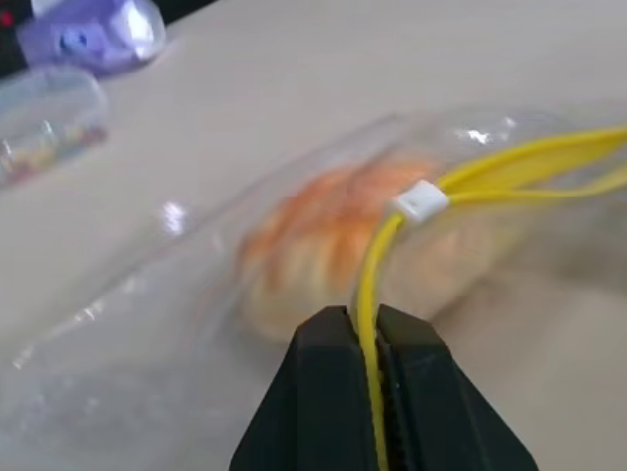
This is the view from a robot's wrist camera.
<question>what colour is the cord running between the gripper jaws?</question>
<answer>yellow</answer>
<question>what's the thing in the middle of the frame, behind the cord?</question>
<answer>bread in a clear plastic bag</answer>
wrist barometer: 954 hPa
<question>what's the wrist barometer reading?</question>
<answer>The wrist barometer reads 954 hPa.</answer>
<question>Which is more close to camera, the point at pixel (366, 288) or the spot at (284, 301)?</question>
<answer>the point at pixel (366, 288)</answer>
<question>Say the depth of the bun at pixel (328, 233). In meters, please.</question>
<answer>approx. 0.184 m</answer>
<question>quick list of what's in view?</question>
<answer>bread in a clear plastic bag, yellow cord, dark gripper jaws, purple item, clear container</answer>
